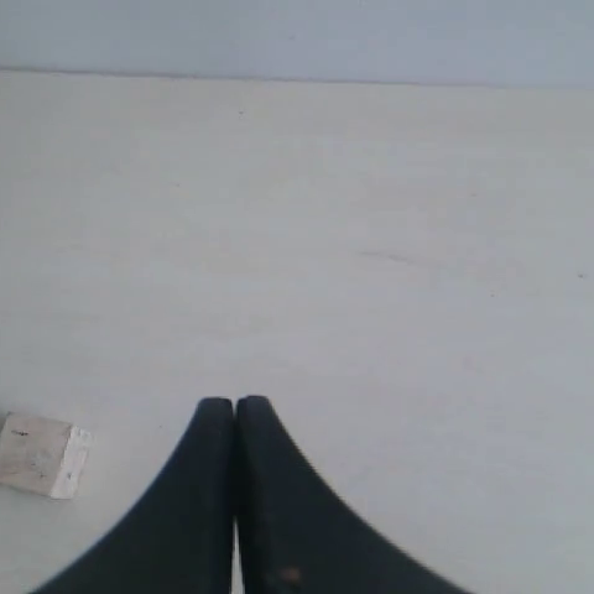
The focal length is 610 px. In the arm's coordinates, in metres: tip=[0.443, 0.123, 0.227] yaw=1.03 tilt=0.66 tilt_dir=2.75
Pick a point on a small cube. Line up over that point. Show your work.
Small cube: pixel (40, 452)
Spot straight below the gripper: (269, 457)
Gap right in the image ~ -0.124 m
Gap up in the image ~ 0.001 m
Image right, in the arm's axes = (cos(yaw), sin(yaw)) = (cos(1.03), sin(1.03)) = (0.515, 0.857)
Image up, in the arm's axes = (-sin(yaw), cos(yaw)) = (-0.857, 0.515)
Move = gap right * image right + gap up * image up = -0.124 * (0.515, 0.857) + 0.001 * (-0.857, 0.515) = (-0.065, -0.106) m
New position = tip + move = (0.443, 0.123) + (-0.065, -0.106) = (0.378, 0.017) m
Length of the move = sqrt((-0.065)**2 + (-0.106)**2) = 0.124 m
Already lined up (within 0.02 m)? 0.124 >= 0.02, so no
